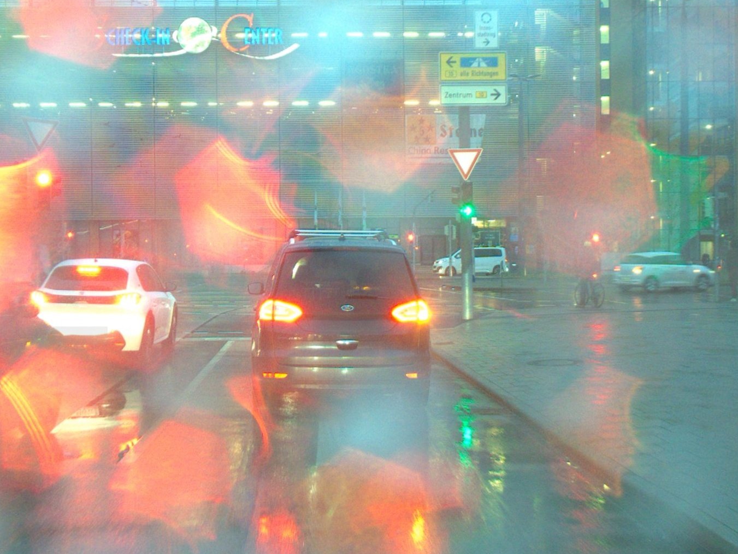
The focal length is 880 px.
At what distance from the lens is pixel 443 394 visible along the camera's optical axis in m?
8.30

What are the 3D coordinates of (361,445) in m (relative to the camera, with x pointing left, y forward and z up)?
(0.07, 8.17, -1.48)

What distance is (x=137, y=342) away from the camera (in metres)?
12.1

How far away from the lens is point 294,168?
248 ft

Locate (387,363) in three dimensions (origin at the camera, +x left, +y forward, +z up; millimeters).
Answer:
(-166, 8276, -776)

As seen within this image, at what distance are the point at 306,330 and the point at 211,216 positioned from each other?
225 feet

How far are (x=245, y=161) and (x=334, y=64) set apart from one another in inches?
2174

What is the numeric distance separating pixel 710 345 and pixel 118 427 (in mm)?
8590

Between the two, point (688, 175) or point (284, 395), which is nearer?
point (284, 395)

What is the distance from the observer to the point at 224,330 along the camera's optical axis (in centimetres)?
813

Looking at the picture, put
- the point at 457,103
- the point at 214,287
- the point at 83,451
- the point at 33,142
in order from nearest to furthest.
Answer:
the point at 214,287 → the point at 83,451 → the point at 33,142 → the point at 457,103

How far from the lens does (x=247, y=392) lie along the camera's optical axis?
8.08 m

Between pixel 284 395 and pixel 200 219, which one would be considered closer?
pixel 284 395

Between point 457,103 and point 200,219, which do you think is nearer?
point 457,103

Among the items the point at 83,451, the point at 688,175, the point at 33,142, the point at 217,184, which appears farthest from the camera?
the point at 217,184

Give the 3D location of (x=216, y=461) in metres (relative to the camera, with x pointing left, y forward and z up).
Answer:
(1.40, 8.09, -1.61)

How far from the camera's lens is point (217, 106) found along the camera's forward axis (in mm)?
75135

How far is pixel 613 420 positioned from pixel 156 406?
6.57 metres

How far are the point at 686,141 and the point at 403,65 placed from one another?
2196 centimetres

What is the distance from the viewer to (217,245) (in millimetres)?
75829

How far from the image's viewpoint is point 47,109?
19832 millimetres

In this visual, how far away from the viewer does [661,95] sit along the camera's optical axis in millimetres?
20302

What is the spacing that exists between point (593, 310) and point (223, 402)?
1462cm
